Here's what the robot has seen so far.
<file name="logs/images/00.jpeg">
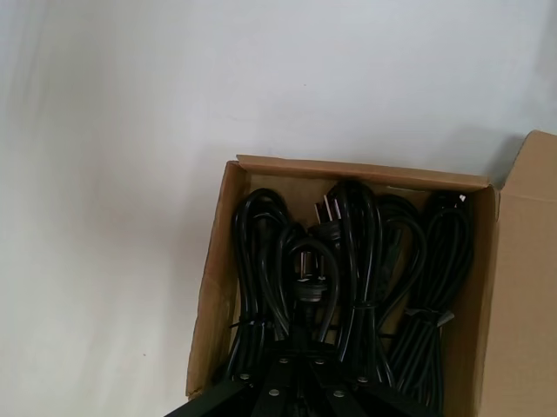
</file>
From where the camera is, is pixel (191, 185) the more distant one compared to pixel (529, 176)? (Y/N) Y
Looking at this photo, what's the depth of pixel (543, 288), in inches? 9.1 inches
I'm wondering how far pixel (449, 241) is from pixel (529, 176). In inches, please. 2.7 inches
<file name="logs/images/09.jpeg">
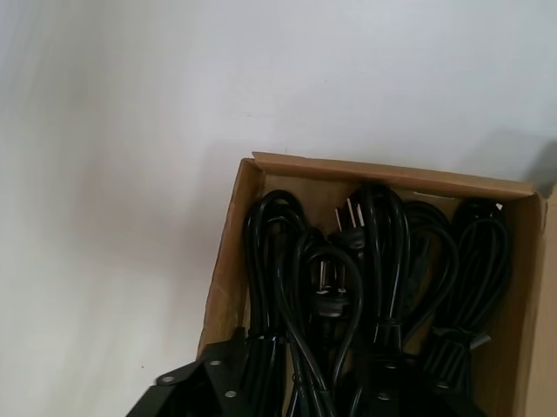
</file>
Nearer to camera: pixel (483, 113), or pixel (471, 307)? pixel (471, 307)
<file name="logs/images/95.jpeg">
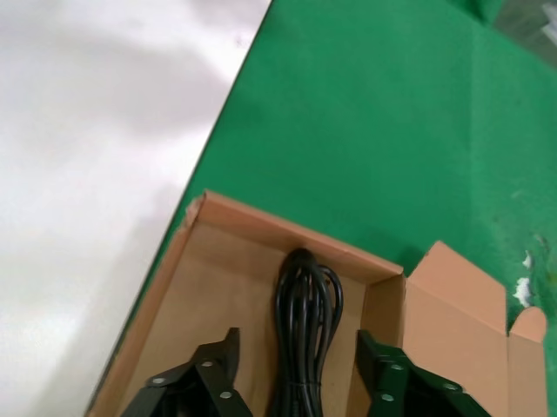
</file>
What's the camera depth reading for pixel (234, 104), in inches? 13.3 inches
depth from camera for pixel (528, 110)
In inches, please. 19.9 inches
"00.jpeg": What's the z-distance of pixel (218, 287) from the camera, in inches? 10.6 inches
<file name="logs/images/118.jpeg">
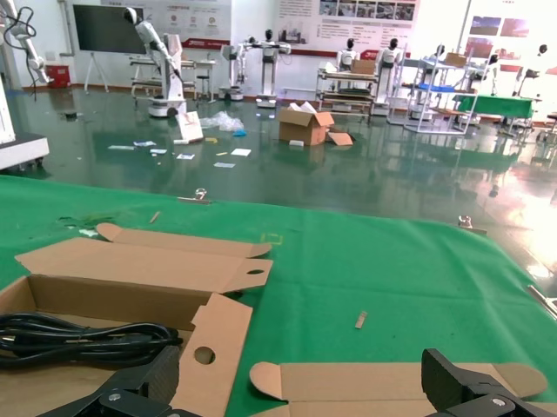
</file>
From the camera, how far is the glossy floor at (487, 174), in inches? 131.6 inches
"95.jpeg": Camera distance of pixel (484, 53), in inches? 20.3 inches
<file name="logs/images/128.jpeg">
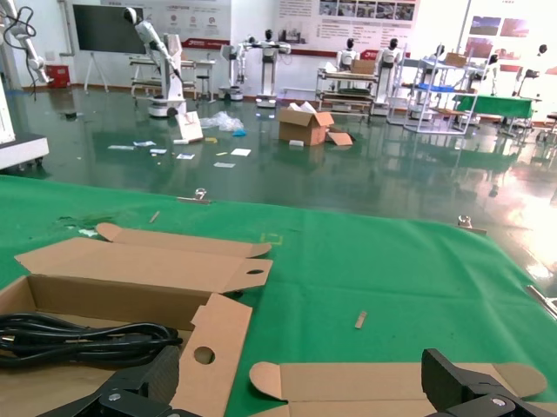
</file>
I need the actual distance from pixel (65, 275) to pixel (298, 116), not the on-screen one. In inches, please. 142.1 inches
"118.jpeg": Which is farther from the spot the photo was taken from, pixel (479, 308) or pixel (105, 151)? pixel (105, 151)
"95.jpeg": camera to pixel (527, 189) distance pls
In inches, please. 17.5 inches
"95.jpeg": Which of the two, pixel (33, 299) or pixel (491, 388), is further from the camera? pixel (491, 388)
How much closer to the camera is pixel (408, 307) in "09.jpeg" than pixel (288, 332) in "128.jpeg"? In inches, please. 7.1 inches
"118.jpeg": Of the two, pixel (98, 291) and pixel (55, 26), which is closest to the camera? pixel (98, 291)
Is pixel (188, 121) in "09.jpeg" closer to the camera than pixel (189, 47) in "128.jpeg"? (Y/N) Y
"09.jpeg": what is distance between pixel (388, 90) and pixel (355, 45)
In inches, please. 1.8 inches
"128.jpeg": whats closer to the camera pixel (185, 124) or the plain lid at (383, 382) the plain lid at (383, 382)
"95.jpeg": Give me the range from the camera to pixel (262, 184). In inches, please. 12.6 inches
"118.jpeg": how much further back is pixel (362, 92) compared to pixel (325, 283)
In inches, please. 165.1 inches
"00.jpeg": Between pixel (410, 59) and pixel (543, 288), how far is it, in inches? 7.9 inches
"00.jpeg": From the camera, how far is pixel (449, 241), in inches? 9.8 inches
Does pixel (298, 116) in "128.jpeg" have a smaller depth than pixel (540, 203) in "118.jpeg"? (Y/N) N
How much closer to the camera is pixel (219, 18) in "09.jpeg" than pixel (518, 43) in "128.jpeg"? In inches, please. 161.7 inches
